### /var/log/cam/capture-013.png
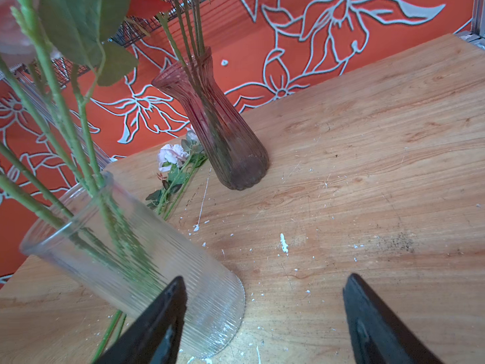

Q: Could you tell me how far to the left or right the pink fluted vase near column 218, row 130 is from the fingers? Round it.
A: Maybe 7cm left.
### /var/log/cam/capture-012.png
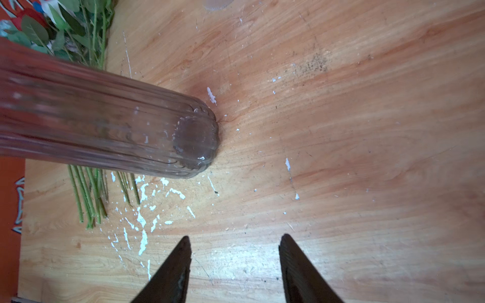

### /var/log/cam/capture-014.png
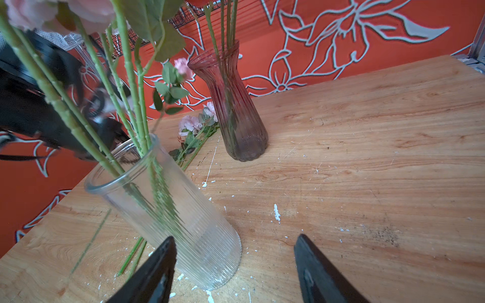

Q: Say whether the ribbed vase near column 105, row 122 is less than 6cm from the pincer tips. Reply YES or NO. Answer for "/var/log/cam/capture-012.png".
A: NO
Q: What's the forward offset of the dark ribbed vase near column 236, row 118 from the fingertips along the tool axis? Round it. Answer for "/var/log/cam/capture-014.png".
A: 27cm ahead.
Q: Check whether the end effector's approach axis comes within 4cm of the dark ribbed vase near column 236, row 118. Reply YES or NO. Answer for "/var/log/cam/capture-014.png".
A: YES
